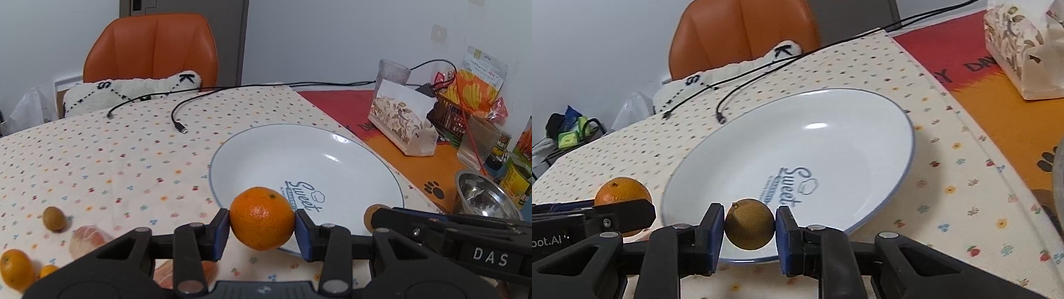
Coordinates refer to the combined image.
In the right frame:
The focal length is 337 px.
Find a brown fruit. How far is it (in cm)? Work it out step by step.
Pixel: (750, 224)
Opposite edges: (750, 198), (750, 250)
Size in pixels = 250 - 198 = 52 px
Physical size ≈ 2.1 cm
Depth = focal length * physical size / size in pixels = 337 * 2.1 / 52 = 13.6 cm
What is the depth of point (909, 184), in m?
0.227
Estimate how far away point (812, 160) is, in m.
0.293
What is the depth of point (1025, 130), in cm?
21.2
